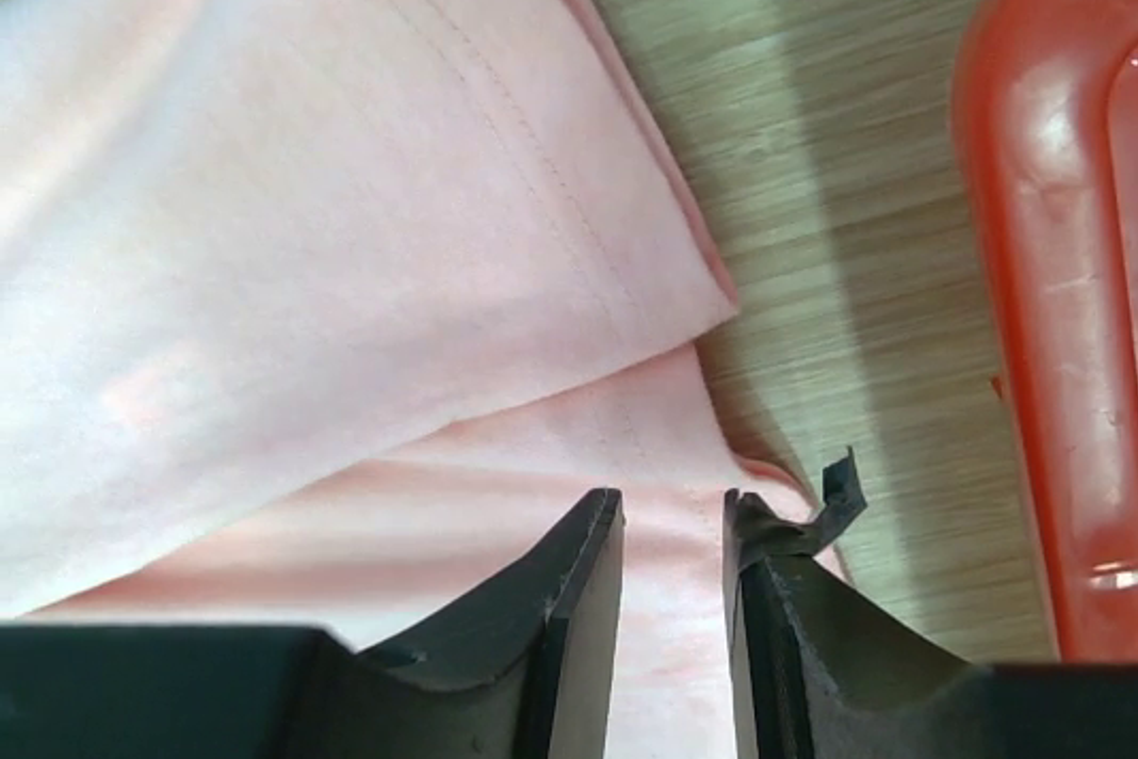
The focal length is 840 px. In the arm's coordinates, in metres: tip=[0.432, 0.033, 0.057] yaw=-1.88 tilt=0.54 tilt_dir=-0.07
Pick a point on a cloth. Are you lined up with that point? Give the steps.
Cloth: at (363, 273)
Spot straight below the gripper: (699, 422)
Error right in the picture ≈ -0.075 m
Error up in the picture ≈ 0.032 m
Picture right, in the arm's axes = (cos(yaw), sin(yaw)) = (cos(-1.88), sin(-1.88)) = (-0.304, -0.953)
Picture up, in the arm's axes = (-sin(yaw), cos(yaw)) = (0.953, -0.304)
Move = error right × picture right + error up × picture up = -0.075 × (-0.304, -0.953) + 0.032 × (0.953, -0.304) = (0.053, 0.062) m
Goal = tip + move = (0.432, 0.033) + (0.053, 0.062) = (0.485, 0.095) m
Length of the move = √(0.053² + 0.062²) = 0.082 m
Lined up (within 0.02 m)? 0.082 ≥ 0.02, so no
